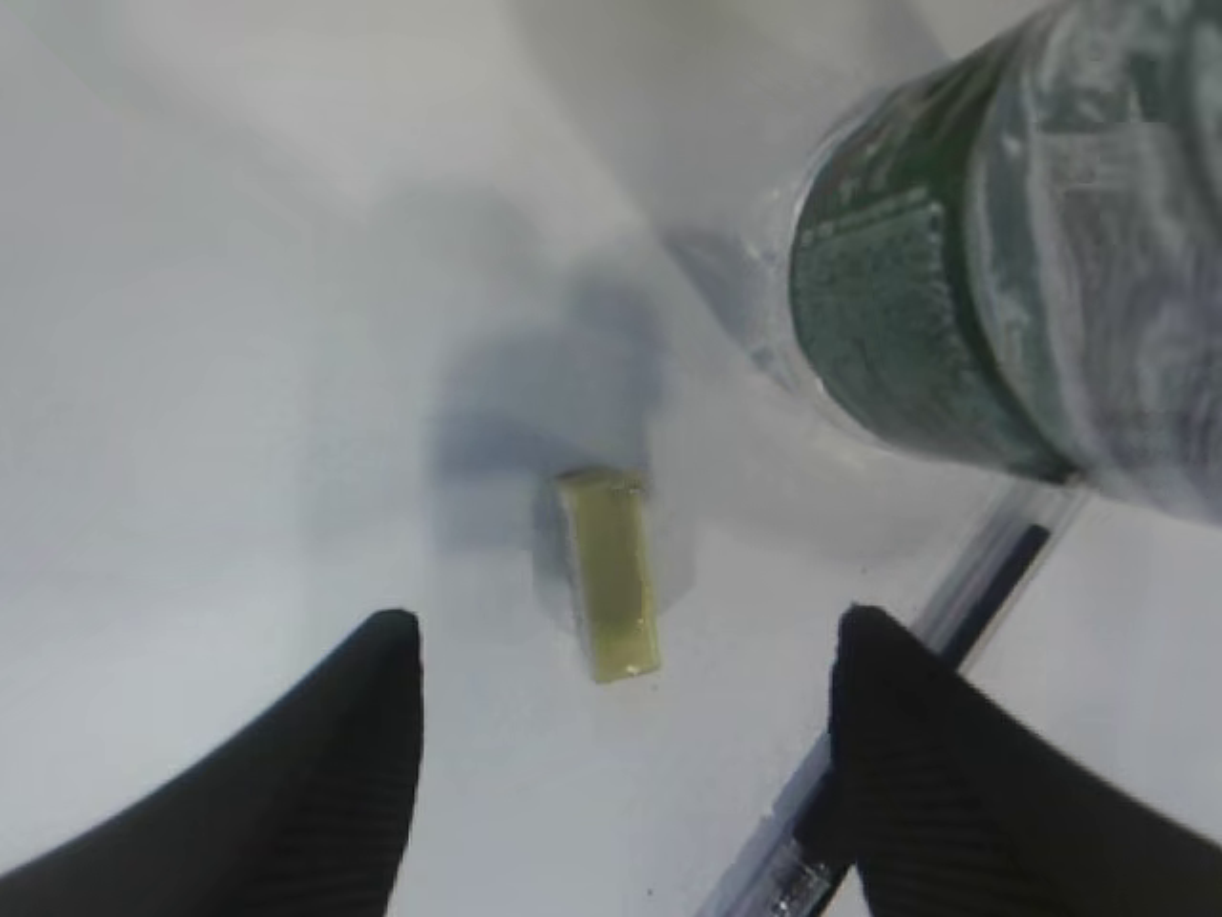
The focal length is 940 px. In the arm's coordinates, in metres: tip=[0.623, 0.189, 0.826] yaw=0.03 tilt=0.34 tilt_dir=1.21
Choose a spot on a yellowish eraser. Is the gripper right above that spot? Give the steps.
Yellowish eraser: pixel (613, 574)
Going straight down, the gripper lands at: (601, 616)
Gap right in the image ≈ 0.002 m
Gap up in the image ≈ 0.007 m
Image right, in the arm's axes = (cos(yaw), sin(yaw)) = (cos(0.03), sin(0.03)) = (1.000, 0.030)
Image up, in the arm's axes = (-sin(yaw), cos(yaw)) = (-0.030, 1.000)
Move = gap right × image right + gap up × image up = 0.002 × (1.000, 0.030) + 0.007 × (-0.030, 1.000) = (0.002, 0.007) m
Goal = tip + move = (0.623, 0.189) + (0.002, 0.007) = (0.625, 0.196) m
Length of the move = √(0.002² + 0.007²) = 0.007 m
Lined up (within 0.02 m)? 0.007 < 0.02, so yes
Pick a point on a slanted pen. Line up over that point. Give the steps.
Slanted pen: pixel (957, 614)
Going straight down, the gripper lands at: (601, 616)
Gap right in the image ≈ 0.071 m
Gap up in the image ≈ -0.006 m
Image right, in the arm's axes = (cos(yaw), sin(yaw)) = (cos(0.03), sin(0.03)) = (1.000, 0.030)
Image up, in the arm's axes = (-sin(yaw), cos(yaw)) = (-0.030, 1.000)
Move = gap right × image right + gap up × image up = 0.071 × (1.000, 0.030) + (-0.006) × (-0.030, 1.000) = (0.071, -0.004) m
Goal = tip + move = (0.623, 0.189) + (0.071, -0.004) = (0.694, 0.185) m
Length of the move = √(0.071² + (-0.004)²) = 0.071 m
Lined up to begin with (within 0.02 m)? 0.071 ≥ 0.02, so no
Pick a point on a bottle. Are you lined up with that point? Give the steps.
Bottle: pixel (991, 268)
Going straight down, the gripper lands at: (601, 616)
Gap right in the image ≈ 0.028 m
Gap up in the image ≈ 0.048 m
Image right, in the arm's axes = (cos(yaw), sin(yaw)) = (cos(0.03), sin(0.03)) = (1.000, 0.030)
Image up, in the arm's axes = (-sin(yaw), cos(yaw)) = (-0.030, 1.000)
Move = gap right × image right + gap up × image up = 0.028 × (1.000, 0.030) + 0.048 × (-0.030, 1.000) = (0.027, 0.049) m
Goal = tip + move = (0.623, 0.189) + (0.027, 0.049) = (0.650, 0.238) m
Length of the move = √(0.027² + 0.049²) = 0.056 m
Lined up (within 0.02 m)? 0.056 ≥ 0.02, so no
